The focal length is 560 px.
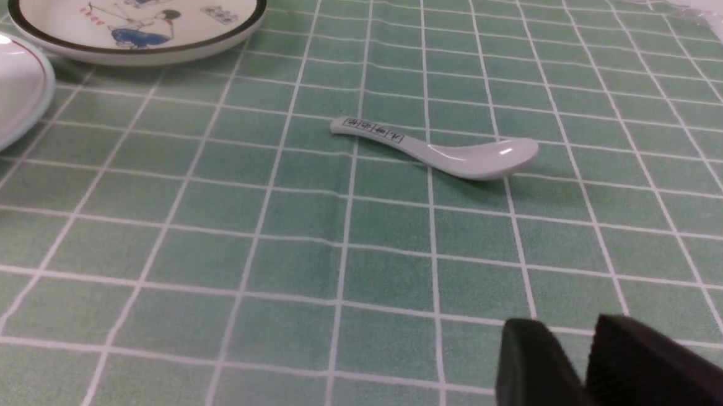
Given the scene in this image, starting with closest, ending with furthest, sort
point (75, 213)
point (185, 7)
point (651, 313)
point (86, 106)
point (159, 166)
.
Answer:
1. point (651, 313)
2. point (75, 213)
3. point (159, 166)
4. point (86, 106)
5. point (185, 7)

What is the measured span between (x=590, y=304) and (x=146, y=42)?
35.2 cm

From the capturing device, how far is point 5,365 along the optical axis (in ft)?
0.749

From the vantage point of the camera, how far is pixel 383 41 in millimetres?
469

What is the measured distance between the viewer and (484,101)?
41.1cm

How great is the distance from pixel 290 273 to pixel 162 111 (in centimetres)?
16.4

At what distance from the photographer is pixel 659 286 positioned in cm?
28.8

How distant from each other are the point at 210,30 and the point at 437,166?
0.728 ft

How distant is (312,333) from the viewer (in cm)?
25.1

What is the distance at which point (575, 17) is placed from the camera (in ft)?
1.753

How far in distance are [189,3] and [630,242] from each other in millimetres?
386

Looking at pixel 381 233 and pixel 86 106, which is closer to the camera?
pixel 381 233

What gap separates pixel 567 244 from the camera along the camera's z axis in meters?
0.306

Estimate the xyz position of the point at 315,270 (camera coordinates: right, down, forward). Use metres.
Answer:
(-0.023, 0.033, 0.278)

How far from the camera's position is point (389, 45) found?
464 mm

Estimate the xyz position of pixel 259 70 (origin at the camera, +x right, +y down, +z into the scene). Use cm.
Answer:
(-7.5, -9.8, 41.8)

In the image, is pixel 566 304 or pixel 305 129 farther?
pixel 305 129

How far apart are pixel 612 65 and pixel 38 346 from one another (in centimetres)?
44.8

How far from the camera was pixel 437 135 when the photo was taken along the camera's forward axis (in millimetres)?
374

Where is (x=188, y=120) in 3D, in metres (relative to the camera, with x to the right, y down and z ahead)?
(-0.111, -0.053, 0.364)

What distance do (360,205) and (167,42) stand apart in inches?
8.54

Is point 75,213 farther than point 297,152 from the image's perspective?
No

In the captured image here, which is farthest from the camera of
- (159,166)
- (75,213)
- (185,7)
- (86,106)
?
(185,7)
